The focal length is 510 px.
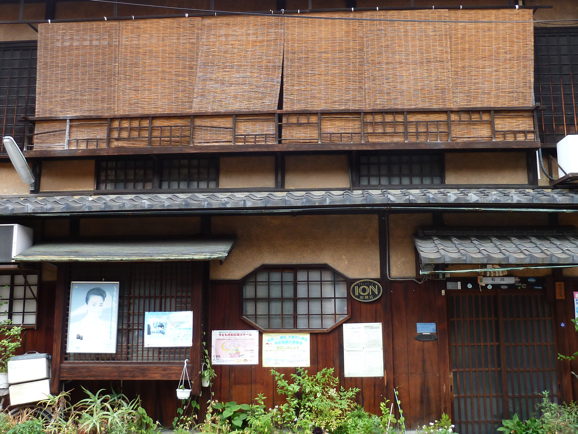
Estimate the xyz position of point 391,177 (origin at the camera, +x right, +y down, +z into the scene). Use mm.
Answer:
(2024, -776, 9907)

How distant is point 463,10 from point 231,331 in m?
7.54

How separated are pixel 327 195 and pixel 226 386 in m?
3.95

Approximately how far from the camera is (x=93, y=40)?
34.0ft

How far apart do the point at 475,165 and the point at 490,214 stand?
1.01 meters

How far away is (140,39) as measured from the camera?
10.2m

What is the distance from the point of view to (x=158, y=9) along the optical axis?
34.8 ft

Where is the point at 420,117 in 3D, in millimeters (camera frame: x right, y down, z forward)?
(2511, -1901, 9538)

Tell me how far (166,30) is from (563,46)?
26.1 ft

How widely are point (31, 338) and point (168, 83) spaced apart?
5.59m

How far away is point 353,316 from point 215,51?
18.9ft

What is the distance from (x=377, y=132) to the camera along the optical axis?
31.3ft

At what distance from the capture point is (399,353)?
915 cm

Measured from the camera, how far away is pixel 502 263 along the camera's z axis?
794 centimetres

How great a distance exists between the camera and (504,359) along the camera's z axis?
8.96 meters

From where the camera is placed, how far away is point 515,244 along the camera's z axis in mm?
8510

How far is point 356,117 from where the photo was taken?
964 centimetres

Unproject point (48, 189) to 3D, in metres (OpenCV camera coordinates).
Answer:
(-4.87, -0.56, 10.57)
